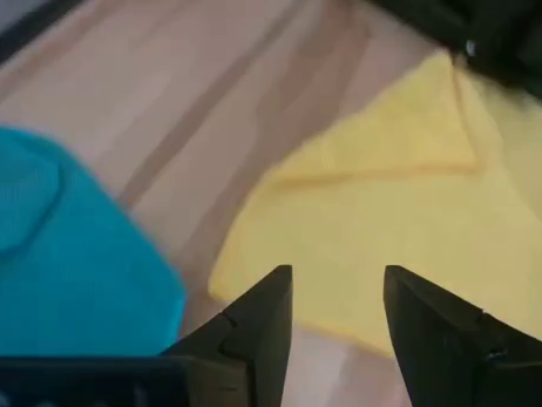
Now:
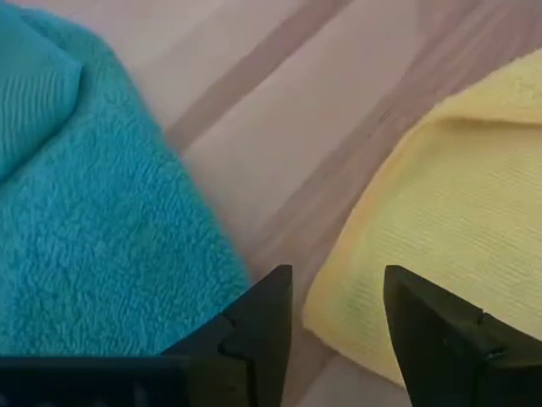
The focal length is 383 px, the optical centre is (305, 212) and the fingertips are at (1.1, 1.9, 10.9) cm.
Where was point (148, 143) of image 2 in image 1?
[110, 210]
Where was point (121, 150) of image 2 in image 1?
[95, 216]
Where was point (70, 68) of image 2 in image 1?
[51, 168]
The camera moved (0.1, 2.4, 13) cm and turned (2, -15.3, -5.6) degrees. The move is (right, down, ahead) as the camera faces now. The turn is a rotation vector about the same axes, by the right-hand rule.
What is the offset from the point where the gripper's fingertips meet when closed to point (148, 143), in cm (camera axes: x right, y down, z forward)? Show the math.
In image 1: (110, 210)
Lens distortion: small
Without the rotation = (110, 210) rotated by (-2, 15.3, 5.6) degrees = (226, 210)
Parallax in x = 226 − 148 = 78 px
Pixels from centre = 226 − 305 = -79 px
Depth = (focal length × move right − pixels from centre × move ahead) / parallax = (383 × 0.1 − (-79) × 13) / 78 = (38.3 − (-1027)) / 78 = 1065.3 / 78 = 13.7 cm
Right of the camera = (x − centre x) × depth / focal length = (148 − 305) × 13.7 / 383 = -5.6 cm
Down from the camera = (y − centre y) × depth / focal length = (143 − 212) × 13.7 / 383 = -2.5 cm
Offset = (right, down, depth) − fingertips = (-5.6, -2.5, 13.7) − (1.1, 1.9, 10.9) = (-6.7, -4.4, 2.8) cm
Between the fingers? no
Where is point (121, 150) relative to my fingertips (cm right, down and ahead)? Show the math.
In image 1: (95, 216)
Lens distortion: small
Without the rotation = (95, 216) rotated by (-2, 15.3, 5.6) degrees = (213, 215)
Parallax in x = 213 − 121 = 92 px
Pixels from centre = 213 − 305 = -92 px
Depth = (focal length × move right − pixels from centre × move ahead) / parallax = (383 × 0.1 − (-92) × 13) / 92 = (38.3 − (-1196)) / 92 = 1234.3 / 92 = 13.4 cm
Right of the camera = (x − centre x) × depth / focal length = (121 − 305) × 13.4 / 383 = -6.4 cm
Down from the camera = (y − centre y) × depth / focal length = (150 − 212) × 13.4 / 383 = -2.2 cm
Offset = (right, down, depth) − fingertips = (-6.4, -2.2, 13.4) − (1.1, 1.9, 10.9) = (-7.5, -4.1, 2.5) cm
Between the fingers? no
